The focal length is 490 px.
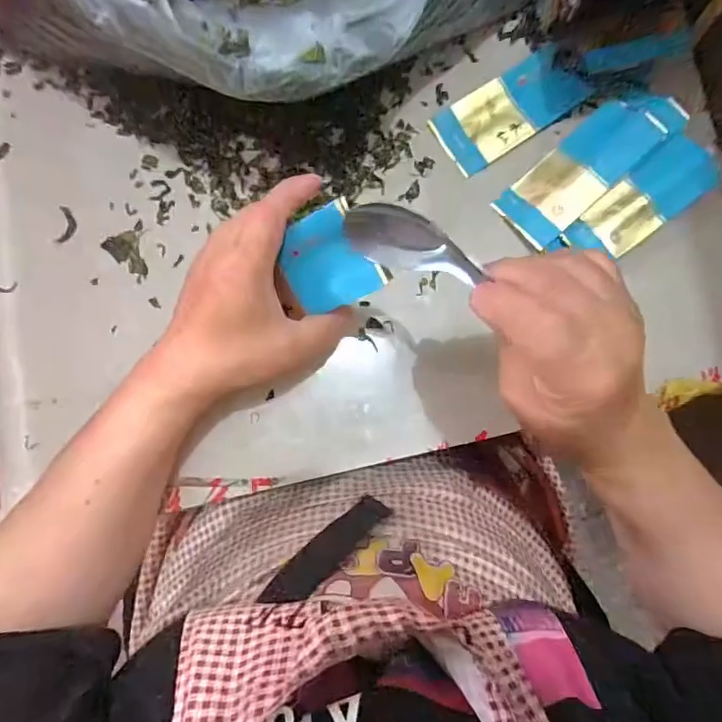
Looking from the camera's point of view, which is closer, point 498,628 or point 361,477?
point 498,628

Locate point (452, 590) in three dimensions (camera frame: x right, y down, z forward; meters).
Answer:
(0.055, 0.137, 0.292)

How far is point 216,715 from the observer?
0.657 ft

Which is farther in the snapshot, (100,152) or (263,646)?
(100,152)

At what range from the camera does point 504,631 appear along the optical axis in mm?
257

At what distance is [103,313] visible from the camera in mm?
349

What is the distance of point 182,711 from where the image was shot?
208mm

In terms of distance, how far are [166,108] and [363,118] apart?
146 mm

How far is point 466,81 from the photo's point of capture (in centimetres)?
39.4

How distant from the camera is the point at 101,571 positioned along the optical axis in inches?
11.02

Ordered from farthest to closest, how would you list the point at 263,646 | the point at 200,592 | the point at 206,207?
the point at 206,207 > the point at 200,592 > the point at 263,646

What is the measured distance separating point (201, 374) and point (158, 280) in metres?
0.119

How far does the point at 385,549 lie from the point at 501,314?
168 millimetres

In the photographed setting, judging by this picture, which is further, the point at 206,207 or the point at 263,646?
the point at 206,207

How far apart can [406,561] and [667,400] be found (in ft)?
0.800

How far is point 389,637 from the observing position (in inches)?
7.61

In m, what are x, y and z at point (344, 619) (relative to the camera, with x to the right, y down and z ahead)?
(-0.007, 0.107, 0.203)

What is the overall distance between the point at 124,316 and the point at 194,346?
0.114 metres

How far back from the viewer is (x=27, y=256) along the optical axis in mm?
346

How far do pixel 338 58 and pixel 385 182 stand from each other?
10.7 centimetres

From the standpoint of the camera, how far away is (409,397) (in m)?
0.361

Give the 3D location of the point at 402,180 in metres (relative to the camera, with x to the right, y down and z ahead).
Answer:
(0.032, -0.140, 0.382)

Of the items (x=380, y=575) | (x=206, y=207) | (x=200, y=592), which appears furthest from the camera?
(x=206, y=207)
